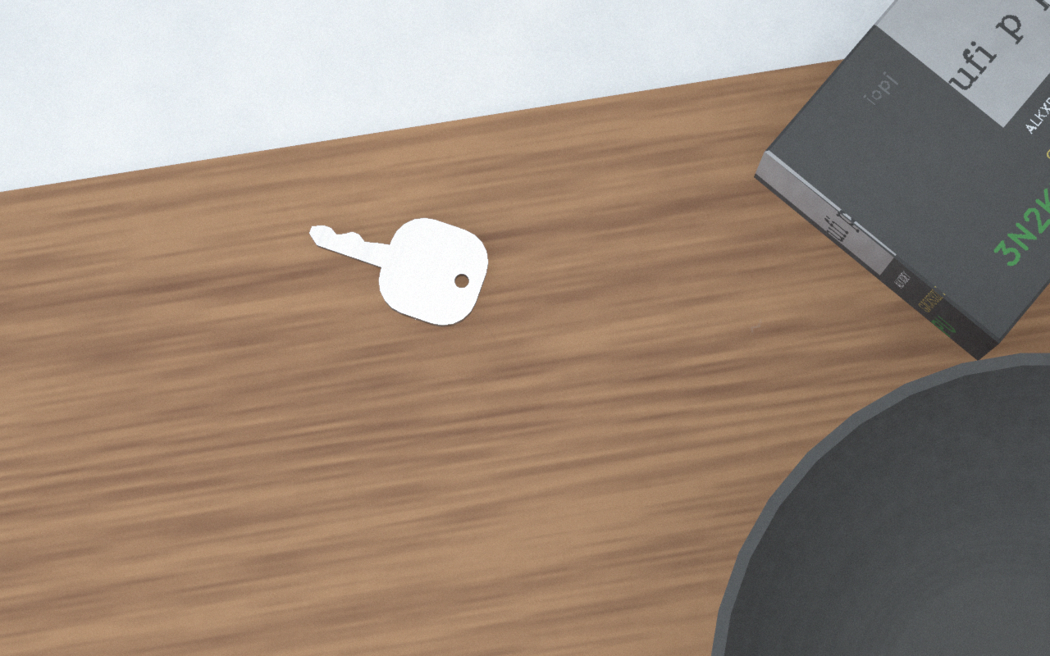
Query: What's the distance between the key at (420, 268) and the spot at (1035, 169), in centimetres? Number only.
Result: 16.1
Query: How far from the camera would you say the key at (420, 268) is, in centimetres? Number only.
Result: 61.6
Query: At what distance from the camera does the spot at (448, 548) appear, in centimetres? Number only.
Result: 60.7
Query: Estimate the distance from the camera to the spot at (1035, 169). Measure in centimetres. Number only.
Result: 59.4
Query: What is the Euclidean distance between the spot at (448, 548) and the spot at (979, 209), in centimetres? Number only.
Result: 16.2
